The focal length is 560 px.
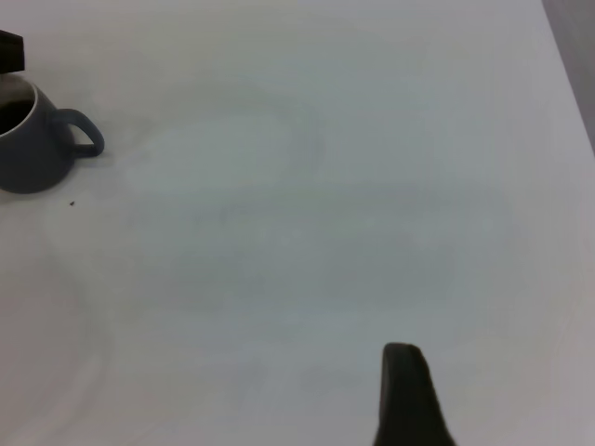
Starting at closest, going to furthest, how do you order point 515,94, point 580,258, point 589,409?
1. point 589,409
2. point 580,258
3. point 515,94

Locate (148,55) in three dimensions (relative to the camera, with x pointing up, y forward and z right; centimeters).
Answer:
(20.4, 67.1, -17.0)

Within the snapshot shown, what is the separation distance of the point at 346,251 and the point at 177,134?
0.23 meters

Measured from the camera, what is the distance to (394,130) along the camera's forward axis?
610 mm

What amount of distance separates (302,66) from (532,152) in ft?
0.88

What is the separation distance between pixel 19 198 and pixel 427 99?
1.449 feet

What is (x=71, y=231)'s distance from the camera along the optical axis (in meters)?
0.55

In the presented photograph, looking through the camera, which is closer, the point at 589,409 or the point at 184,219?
the point at 589,409

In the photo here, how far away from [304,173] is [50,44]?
357mm

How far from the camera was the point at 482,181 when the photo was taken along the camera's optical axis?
57.5 centimetres

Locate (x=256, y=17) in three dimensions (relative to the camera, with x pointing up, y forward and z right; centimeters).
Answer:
(26.0, 70.1, -4.5)

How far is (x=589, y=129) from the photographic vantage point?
2.218 ft

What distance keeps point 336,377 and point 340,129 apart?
0.27m

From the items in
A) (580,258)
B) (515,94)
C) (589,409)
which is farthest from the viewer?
(515,94)

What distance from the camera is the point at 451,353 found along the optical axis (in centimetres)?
48.7

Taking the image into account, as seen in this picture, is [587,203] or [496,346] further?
[587,203]

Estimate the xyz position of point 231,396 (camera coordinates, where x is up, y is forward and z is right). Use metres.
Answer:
(-0.140, 0.470, -0.051)

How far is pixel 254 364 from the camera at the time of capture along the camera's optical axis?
483mm

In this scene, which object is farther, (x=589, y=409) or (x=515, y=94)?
(x=515, y=94)

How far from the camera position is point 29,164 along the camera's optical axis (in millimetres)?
538

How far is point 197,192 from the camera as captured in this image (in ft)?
1.88

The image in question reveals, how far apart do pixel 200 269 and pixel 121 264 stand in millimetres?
75

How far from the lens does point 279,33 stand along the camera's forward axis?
68.5 centimetres
